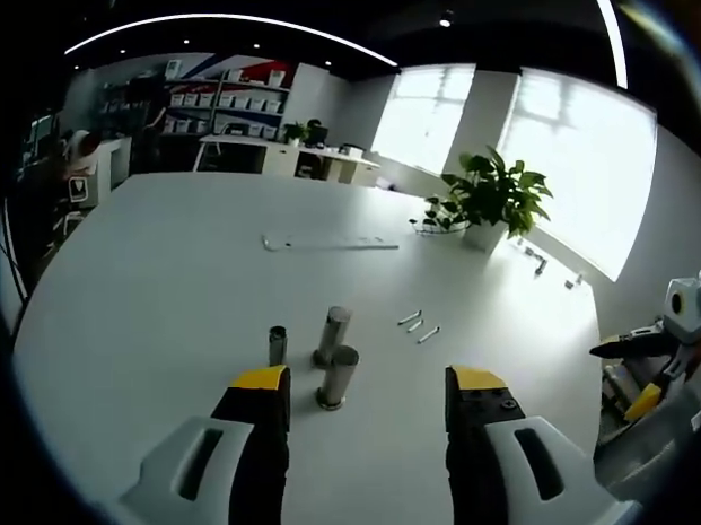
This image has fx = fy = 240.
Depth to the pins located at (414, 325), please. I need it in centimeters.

I'd estimate 30.5 cm.

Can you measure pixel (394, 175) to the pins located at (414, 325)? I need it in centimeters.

Around 369.3 cm.

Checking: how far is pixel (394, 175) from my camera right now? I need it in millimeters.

It's 3629 mm away.

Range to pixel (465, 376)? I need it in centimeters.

Somewhere near 8.6 cm.

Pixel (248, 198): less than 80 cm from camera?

yes

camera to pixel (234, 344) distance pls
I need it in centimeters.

Roughly 20.4 cm from the viewpoint.

